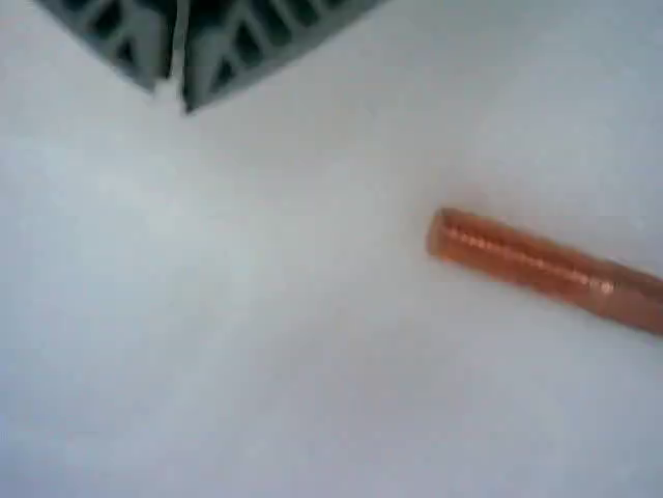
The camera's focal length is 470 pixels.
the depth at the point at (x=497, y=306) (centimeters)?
It's 19 centimeters away.

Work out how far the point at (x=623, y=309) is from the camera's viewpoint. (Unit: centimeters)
About 19 centimeters.

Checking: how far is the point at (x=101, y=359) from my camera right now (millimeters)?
Somewhere near 173 millimeters.

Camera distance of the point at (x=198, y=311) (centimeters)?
I'd estimate 18 centimeters.

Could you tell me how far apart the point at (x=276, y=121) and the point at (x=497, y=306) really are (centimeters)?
Close to 13 centimeters.

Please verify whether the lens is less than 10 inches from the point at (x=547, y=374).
Yes.

